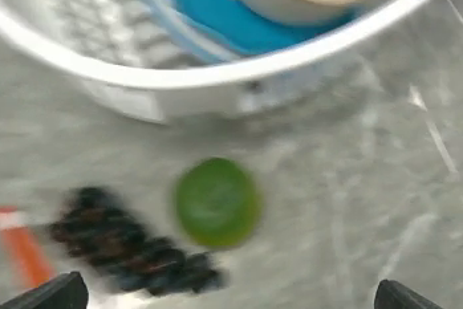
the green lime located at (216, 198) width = 66 mm.
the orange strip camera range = 455 mm.
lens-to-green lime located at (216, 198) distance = 412 mm.
